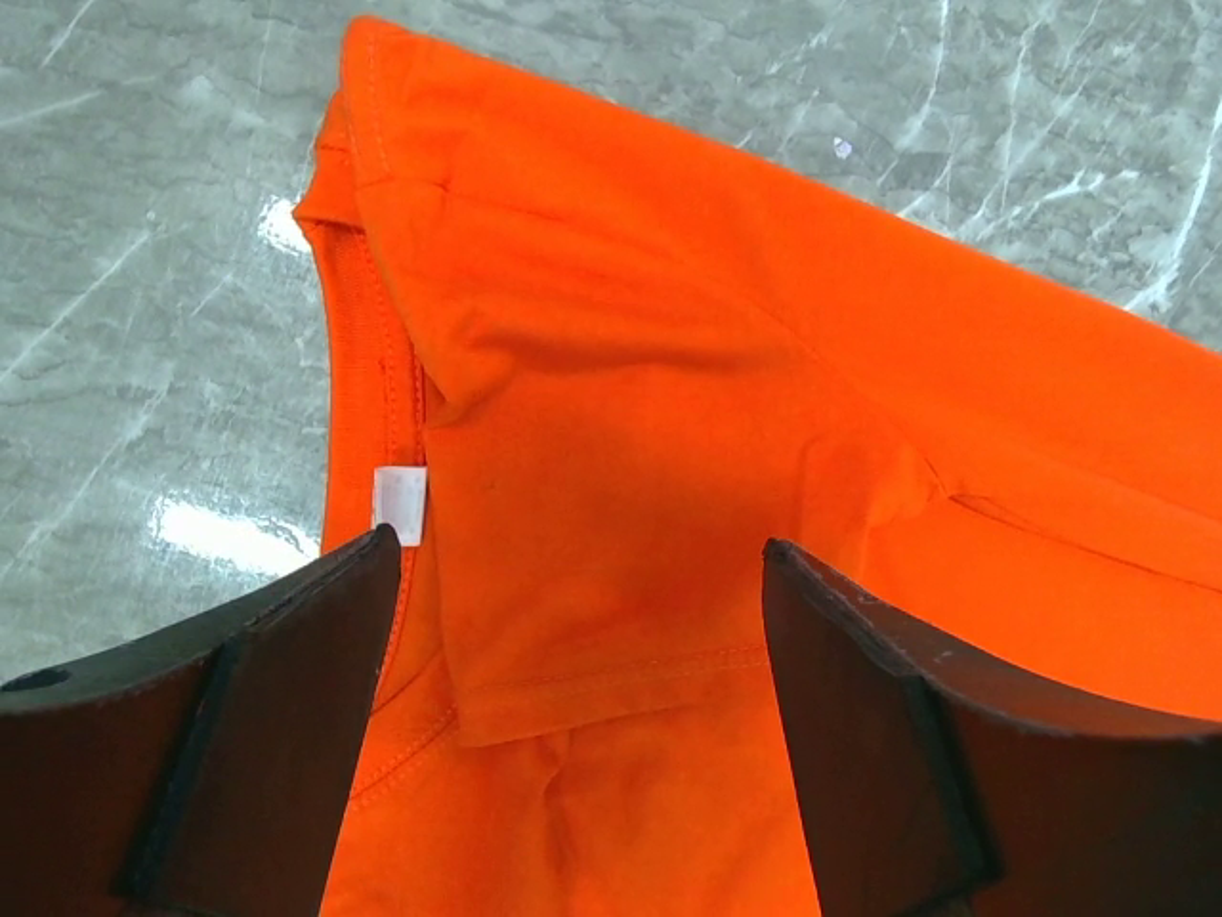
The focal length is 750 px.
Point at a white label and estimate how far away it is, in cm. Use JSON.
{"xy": [401, 488], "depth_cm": 23.5}
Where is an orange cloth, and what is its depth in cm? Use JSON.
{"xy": [655, 354], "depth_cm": 24.1}
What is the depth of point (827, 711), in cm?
10.6
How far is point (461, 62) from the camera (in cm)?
21.4
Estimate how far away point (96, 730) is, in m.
0.06
